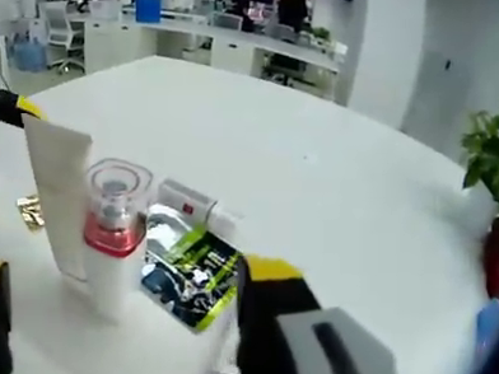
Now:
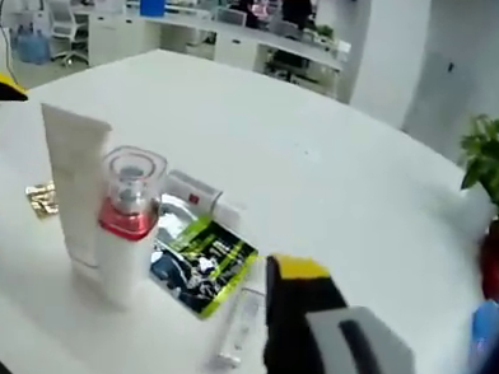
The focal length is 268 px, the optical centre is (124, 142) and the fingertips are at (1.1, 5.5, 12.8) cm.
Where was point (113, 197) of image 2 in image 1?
[97, 213]
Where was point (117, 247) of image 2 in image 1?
[104, 263]
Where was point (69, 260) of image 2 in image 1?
[59, 274]
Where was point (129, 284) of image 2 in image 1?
[119, 298]
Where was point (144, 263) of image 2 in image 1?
[134, 278]
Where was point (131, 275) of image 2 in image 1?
[121, 290]
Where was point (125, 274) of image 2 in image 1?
[114, 289]
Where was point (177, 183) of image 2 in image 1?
[171, 193]
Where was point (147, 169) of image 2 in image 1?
[130, 183]
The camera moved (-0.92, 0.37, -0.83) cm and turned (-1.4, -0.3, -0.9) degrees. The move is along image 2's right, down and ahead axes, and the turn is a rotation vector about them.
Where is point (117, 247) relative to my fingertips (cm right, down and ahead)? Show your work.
In image 1: (104, 263)
Lens distortion: too large to triangulate
Estimated depth ≈ 17.6 cm
Right of the camera ≈ -0.4 cm
Down from the camera ≈ 7.3 cm
Offset = (right, down, depth) − fingertips = (-0.4, 7.3, 17.6) − (1.1, 5.5, 12.8) = (-1.5, 1.8, 4.8) cm
Is that point where the fingertips would close? no
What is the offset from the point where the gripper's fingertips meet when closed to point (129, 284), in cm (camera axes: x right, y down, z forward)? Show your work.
In image 1: (119, 298)
Lens distortion: too large to triangulate
Estimated depth ≈ 20.1 cm
Right of the camera ≈ 0.4 cm
Down from the camera ≈ 11.9 cm
Offset = (right, down, depth) − fingertips = (0.4, 11.9, 20.1) − (1.1, 5.5, 12.8) = (-0.7, 6.4, 7.3) cm
Is that point where the fingertips would close? no
